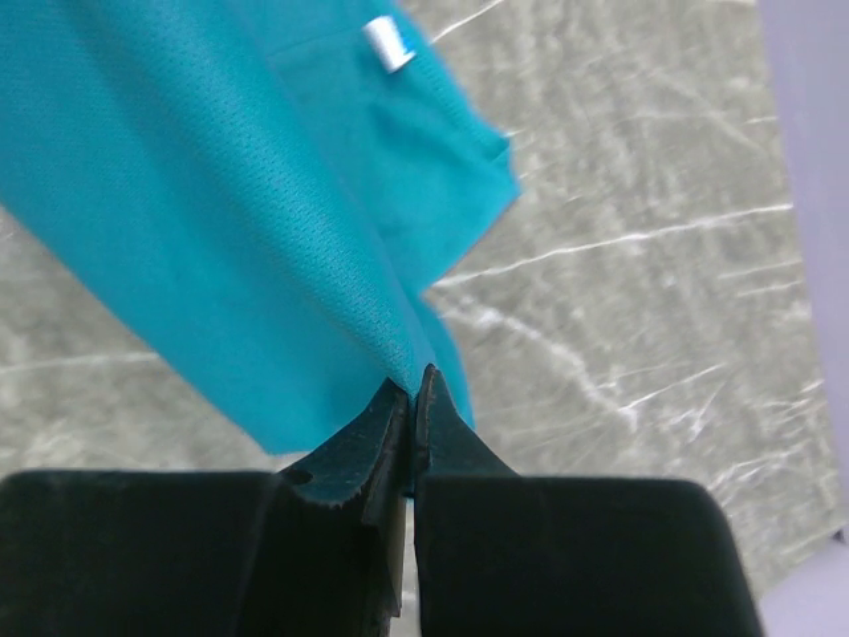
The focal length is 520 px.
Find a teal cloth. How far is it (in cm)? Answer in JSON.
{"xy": [260, 195], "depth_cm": 12.2}
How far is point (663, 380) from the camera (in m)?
0.377
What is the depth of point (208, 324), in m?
0.231
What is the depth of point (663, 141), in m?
0.343
